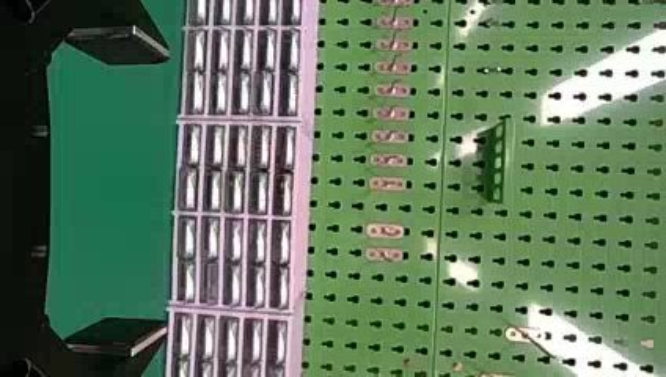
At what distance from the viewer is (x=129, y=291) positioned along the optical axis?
48.5 cm

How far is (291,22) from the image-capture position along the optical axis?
0.587 metres

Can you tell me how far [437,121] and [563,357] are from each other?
1.773 ft

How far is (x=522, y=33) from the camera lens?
2.301 feet

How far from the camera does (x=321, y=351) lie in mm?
718

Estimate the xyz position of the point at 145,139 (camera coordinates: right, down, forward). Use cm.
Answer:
(-28.7, -8.0, 51.2)

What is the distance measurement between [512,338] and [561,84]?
1.748ft

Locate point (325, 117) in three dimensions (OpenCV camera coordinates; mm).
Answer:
(-19, -161, 731)

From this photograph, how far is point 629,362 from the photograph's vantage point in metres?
0.666

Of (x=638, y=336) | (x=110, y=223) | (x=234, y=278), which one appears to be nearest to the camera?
(x=110, y=223)

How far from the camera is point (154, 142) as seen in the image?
21.04 inches

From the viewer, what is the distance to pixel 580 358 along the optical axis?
672 mm

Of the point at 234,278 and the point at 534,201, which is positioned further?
the point at 534,201

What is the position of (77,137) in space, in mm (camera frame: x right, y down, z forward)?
(-300, -64, 392)

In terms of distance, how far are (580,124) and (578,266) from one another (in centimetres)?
29.0

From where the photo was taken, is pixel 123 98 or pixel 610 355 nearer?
pixel 123 98

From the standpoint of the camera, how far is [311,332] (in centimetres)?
72.1

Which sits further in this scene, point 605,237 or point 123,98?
point 605,237

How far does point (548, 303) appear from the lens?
2.236 feet

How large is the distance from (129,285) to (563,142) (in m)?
0.827

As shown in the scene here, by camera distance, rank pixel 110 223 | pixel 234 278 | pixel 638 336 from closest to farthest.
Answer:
1. pixel 110 223
2. pixel 234 278
3. pixel 638 336

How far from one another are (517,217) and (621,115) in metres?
0.294

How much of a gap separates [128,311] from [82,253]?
12.6 centimetres
